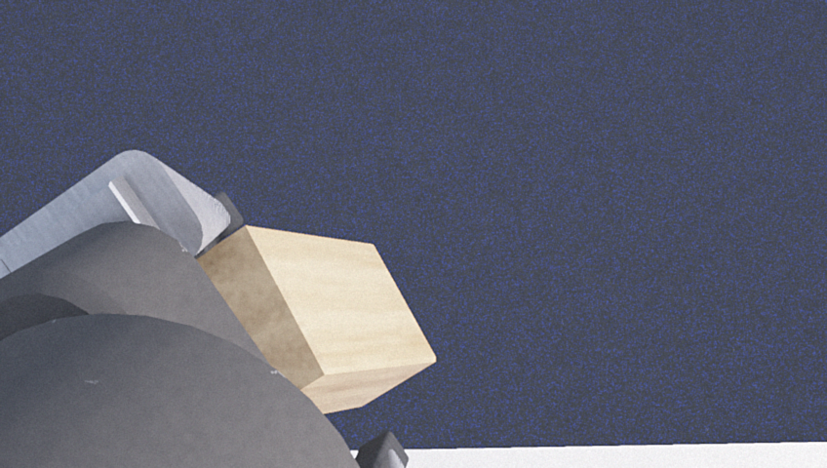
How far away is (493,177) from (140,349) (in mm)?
1721

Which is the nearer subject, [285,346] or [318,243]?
[285,346]

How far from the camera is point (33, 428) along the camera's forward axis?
127 millimetres

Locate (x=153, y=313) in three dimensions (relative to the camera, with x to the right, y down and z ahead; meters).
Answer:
(-0.036, 0.011, 0.176)

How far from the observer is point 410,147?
190.1cm

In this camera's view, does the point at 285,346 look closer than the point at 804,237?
Yes

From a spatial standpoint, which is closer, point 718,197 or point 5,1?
point 718,197

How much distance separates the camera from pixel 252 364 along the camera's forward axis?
16.0 cm

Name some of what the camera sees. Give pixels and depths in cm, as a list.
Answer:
- block (320, 313): 25.0 cm

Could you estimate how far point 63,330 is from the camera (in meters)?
0.158

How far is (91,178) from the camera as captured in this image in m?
0.207

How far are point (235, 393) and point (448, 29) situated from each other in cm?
194.4

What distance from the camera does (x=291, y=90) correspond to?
197.5 cm

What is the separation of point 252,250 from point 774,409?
1481mm

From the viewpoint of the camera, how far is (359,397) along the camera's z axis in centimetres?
28.9

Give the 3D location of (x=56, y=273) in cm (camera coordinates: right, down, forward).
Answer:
(-4.8, 0.5, 17.0)

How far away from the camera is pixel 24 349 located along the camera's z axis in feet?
0.499

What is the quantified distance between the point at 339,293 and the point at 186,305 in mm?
81
